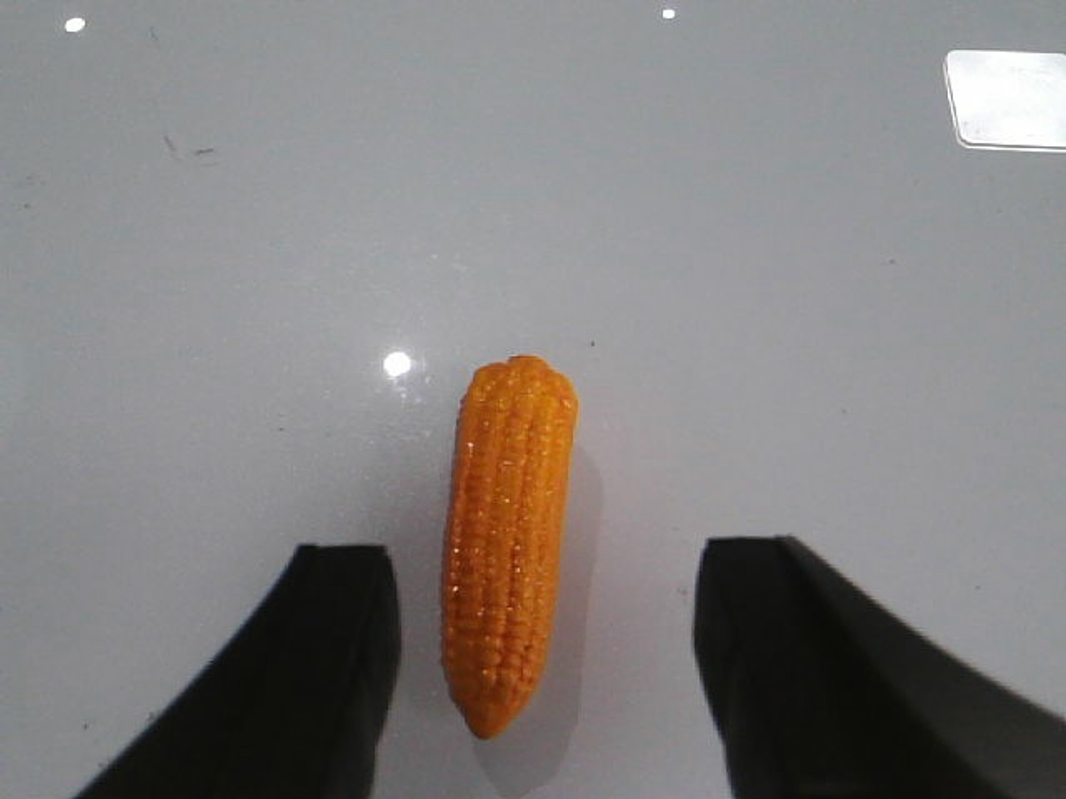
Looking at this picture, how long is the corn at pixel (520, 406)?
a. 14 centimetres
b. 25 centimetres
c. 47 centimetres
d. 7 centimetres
a.
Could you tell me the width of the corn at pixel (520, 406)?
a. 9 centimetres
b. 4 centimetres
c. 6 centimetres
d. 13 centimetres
b.
